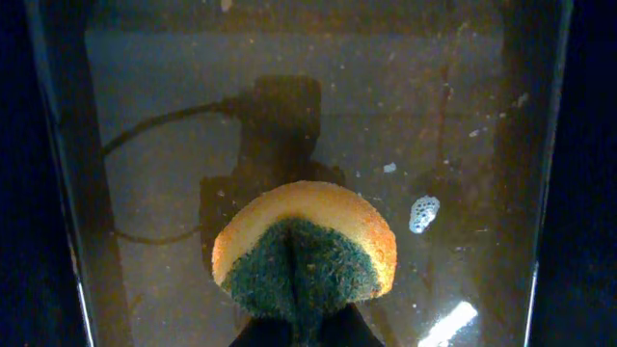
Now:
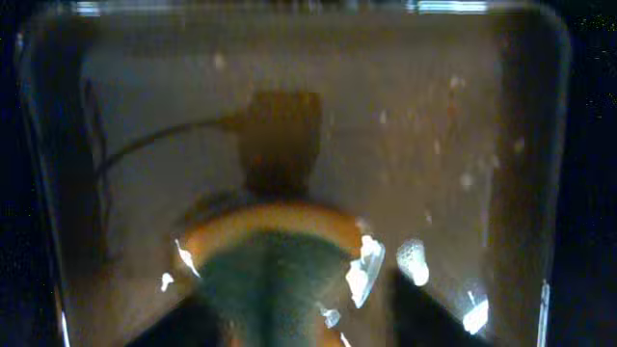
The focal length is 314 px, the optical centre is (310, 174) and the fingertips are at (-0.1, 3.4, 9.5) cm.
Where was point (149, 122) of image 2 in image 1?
[154, 105]
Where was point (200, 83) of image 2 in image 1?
[201, 65]
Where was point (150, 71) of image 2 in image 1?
[152, 52]
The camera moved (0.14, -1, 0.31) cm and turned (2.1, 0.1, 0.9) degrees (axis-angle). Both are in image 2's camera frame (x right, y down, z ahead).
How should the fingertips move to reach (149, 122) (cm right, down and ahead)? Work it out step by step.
Same point in image 1: (154, 105)
Lens distortion: small
Corrected for the turn = (154, 105) rotated by (-2.1, -0.1, -0.9) degrees = (153, 119)
Disparity in x = 153 − 149 = 4 px, too small to triangulate
Depth ≈ 9.8 cm
Right of the camera = (x − centre x) × depth / focal length = (149 − 310) × 9.8 / 314 = -5.0 cm
Down from the camera = (y − centre y) × depth / focal length = (122 − 174) × 9.8 / 314 = -1.6 cm
From the fingertips = (right, down, depth) − fingertips = (-5.0, -1.6, 9.8) − (-0.1, 3.4, 9.5) = (-4.9, -5.0, 0.3) cm
Would the fingertips close on that exact spot? no
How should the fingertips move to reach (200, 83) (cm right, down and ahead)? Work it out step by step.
Same point in image 1: (201, 65)
Lens distortion: small
Corrected for the turn = (201, 65) rotated by (-2.1, -0.1, -0.9) degrees = (200, 79)
Disparity in y = 79 − 83 = -4 px, too small to triangulate
Depth ≈ 9.8 cm
Right of the camera = (x − centre x) × depth / focal length = (200 − 310) × 9.8 / 314 = -3.4 cm
Down from the camera = (y − centre y) × depth / focal length = (83 − 174) × 9.8 / 314 = -2.8 cm
From the fingertips = (right, down, depth) − fingertips = (-3.4, -2.8, 9.8) − (-0.1, 3.4, 9.5) = (-3.3, -6.2, 0.3) cm
Would the fingertips close on that exact spot? no
